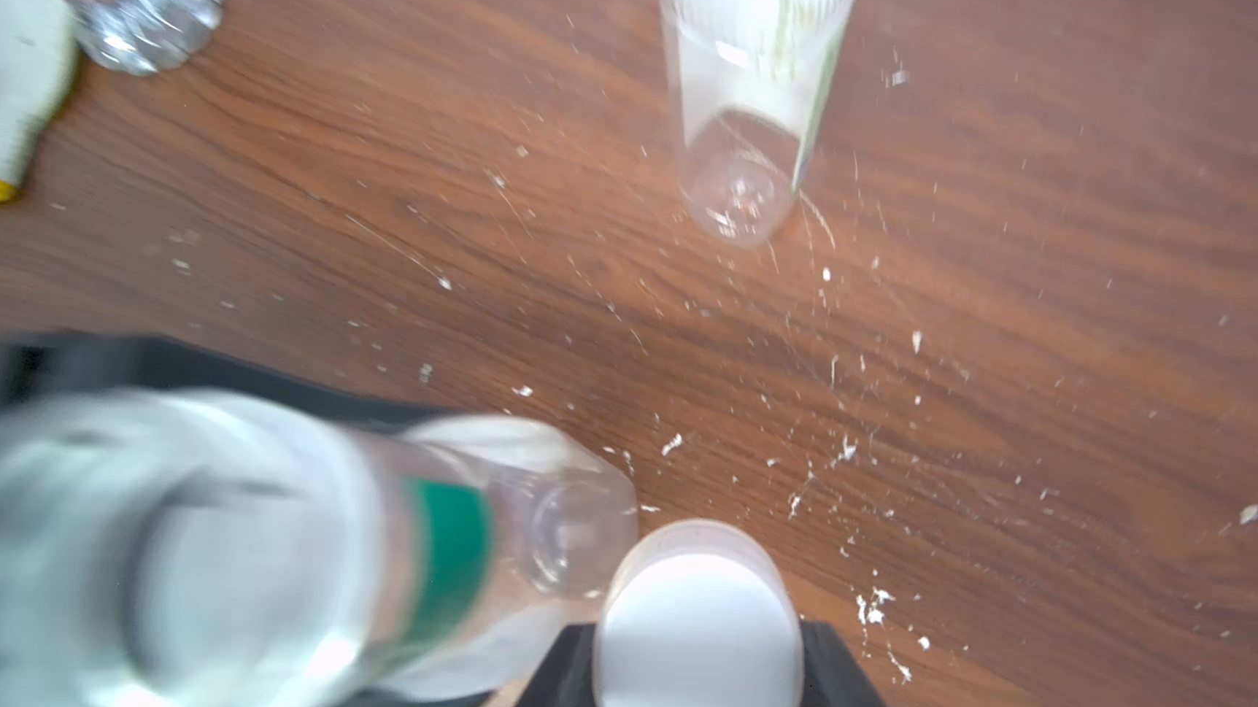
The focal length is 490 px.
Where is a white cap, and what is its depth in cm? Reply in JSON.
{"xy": [697, 644], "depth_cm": 8.3}
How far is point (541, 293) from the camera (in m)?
0.283
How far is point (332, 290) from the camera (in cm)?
28.7
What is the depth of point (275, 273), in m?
0.291
